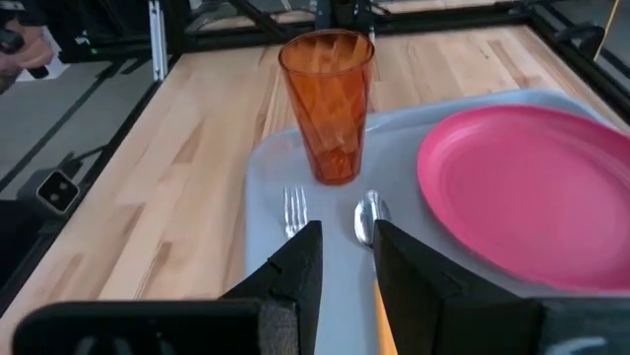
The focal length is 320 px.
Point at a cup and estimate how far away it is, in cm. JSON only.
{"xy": [325, 58], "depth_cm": 33.4}
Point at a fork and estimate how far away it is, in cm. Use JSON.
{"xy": [296, 213], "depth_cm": 37.3}
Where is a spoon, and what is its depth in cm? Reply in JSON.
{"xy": [370, 211], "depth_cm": 36.3}
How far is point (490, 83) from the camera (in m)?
0.513
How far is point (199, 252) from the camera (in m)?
0.350
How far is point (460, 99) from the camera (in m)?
0.459
